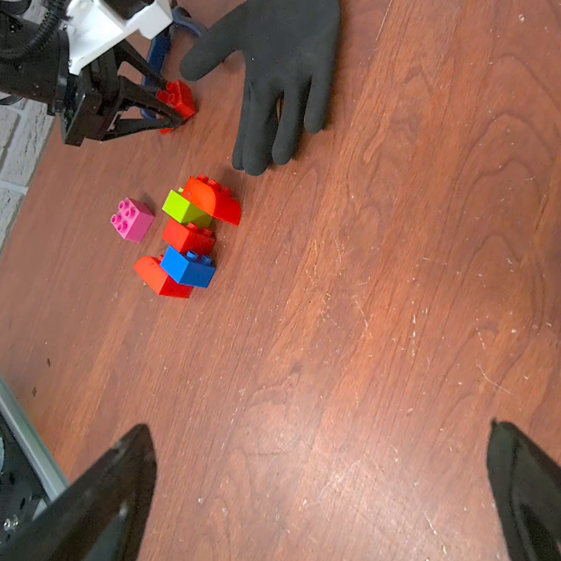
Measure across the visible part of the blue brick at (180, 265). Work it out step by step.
Actual size ≈ 4.3 cm
Opposite edges: (162, 260), (213, 276)
Size in pixels = sqrt((213 - 162)^2 + (276 - 260)^2) = 53 px
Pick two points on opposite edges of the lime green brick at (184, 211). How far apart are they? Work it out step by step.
Actual size ≈ 4.0 cm
Opposite edges: (167, 198), (205, 227)
Size in pixels = sqrt((205 - 167)^2 + (227 - 198)^2) = 48 px
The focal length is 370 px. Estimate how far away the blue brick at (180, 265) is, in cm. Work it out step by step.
Distance = focal length * actual size / size in pixels = 370 * 4.3 / 53 = 30.0 cm
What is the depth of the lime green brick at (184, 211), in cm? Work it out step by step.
Distance = focal length * actual size / size in pixels = 370 * 4.0 / 48 = 30.8 cm
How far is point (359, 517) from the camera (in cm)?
22.2
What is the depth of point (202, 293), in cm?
32.6
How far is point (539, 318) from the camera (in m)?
0.200
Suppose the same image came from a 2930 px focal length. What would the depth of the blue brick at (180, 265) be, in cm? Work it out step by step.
Distance = focal length * actual size / size in pixels = 2930 * 4.3 / 53 = 237.7 cm
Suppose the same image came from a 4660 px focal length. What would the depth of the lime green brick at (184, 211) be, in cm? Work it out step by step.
Distance = focal length * actual size / size in pixels = 4660 * 4.0 / 48 = 388.3 cm
